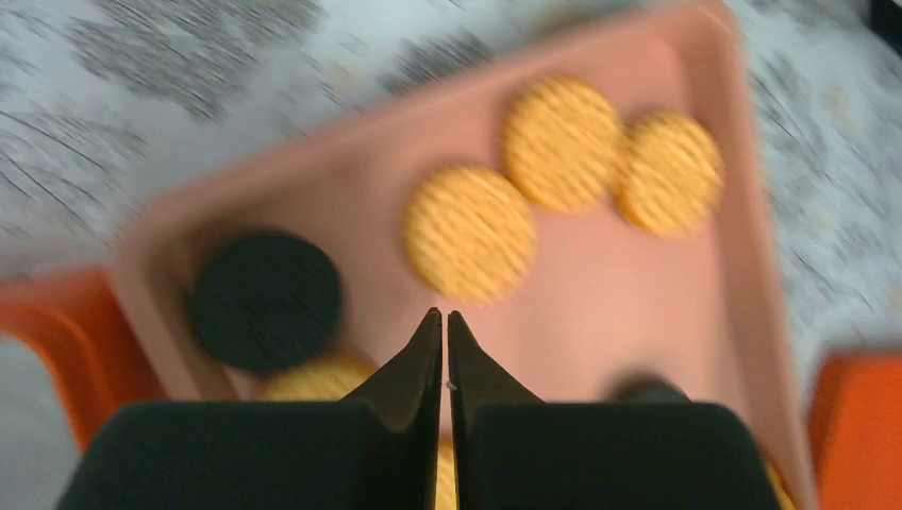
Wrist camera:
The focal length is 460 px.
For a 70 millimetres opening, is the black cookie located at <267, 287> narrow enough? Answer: Yes.
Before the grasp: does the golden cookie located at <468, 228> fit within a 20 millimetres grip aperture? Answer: No.
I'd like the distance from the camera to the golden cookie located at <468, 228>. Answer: 154 millimetres.
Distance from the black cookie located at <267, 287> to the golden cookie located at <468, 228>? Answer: 66 millimetres.
